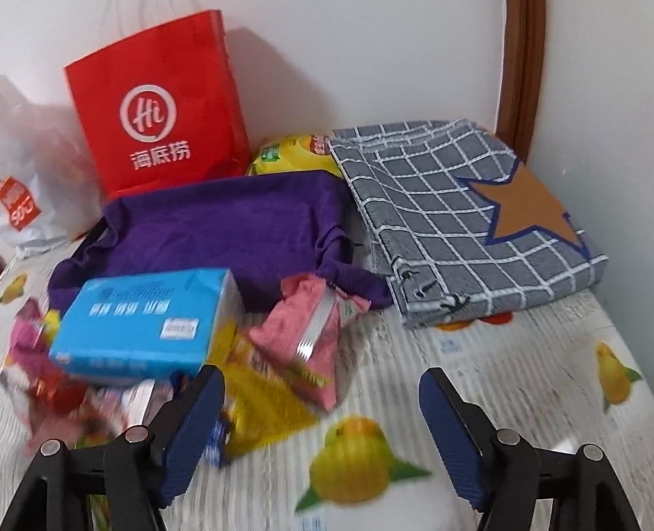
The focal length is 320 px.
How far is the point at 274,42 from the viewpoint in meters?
0.40

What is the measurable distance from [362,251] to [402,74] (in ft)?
1.09

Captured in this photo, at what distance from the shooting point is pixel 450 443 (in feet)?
0.26

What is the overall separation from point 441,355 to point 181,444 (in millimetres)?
210

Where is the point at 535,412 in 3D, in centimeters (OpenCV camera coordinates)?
(15.6, 10.6, 18.4)

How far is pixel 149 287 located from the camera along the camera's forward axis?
223mm

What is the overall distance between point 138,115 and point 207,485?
42.8cm

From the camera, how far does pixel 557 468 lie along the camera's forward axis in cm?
5.4

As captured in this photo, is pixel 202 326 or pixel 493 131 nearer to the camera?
pixel 202 326

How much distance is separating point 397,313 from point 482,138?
31.1cm

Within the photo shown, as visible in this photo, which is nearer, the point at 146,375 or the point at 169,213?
the point at 146,375

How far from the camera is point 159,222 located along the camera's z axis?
0.41 metres

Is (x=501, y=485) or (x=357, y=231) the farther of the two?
(x=357, y=231)

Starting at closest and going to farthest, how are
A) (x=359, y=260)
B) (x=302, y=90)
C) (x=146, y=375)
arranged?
(x=146, y=375)
(x=359, y=260)
(x=302, y=90)

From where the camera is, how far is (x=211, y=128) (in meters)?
0.37

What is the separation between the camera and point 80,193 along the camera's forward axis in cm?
39.0

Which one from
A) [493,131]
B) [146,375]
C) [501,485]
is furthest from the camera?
[493,131]

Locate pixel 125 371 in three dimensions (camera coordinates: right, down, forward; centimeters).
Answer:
(-14.6, 7.4, 19.0)

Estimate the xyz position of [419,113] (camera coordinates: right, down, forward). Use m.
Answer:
(0.159, -0.266, 0.499)

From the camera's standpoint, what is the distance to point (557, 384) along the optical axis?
0.647ft

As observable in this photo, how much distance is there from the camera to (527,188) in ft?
1.14

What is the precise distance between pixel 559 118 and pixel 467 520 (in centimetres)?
55.1

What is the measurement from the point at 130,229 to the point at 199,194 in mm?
117
